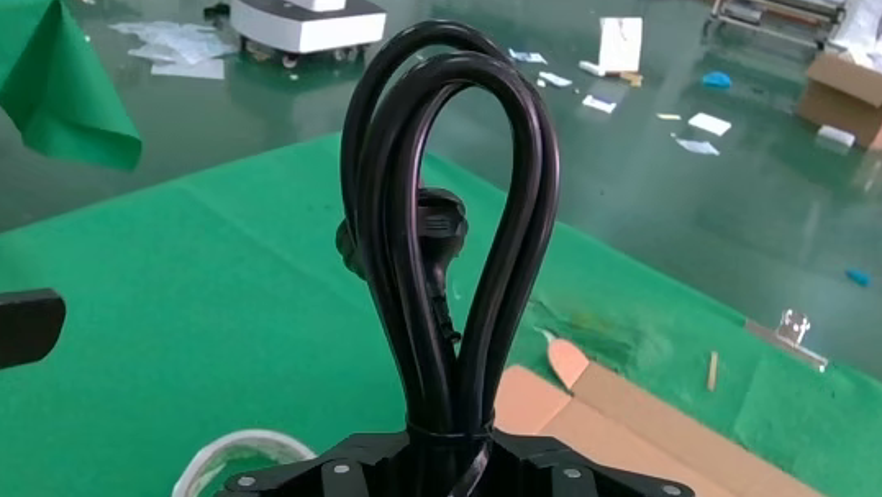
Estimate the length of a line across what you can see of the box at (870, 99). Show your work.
Real size ≈ 39.3 cm
Edges: (858, 143), (878, 72)
Size in the image = √((878 - 858)² + (143 - 72)²) = 74 px
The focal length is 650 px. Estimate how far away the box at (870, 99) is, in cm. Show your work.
Distance from the camera = focal length · real size / size in the image = 650 · 39.3 / 74 = 345.2 cm
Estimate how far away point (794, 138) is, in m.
3.66
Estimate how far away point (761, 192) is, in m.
2.92
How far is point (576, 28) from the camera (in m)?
4.90
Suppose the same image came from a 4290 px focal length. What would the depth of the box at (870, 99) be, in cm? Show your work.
Distance from the camera = focal length · real size / size in the image = 4290 · 39.3 / 74 = 2278.3 cm
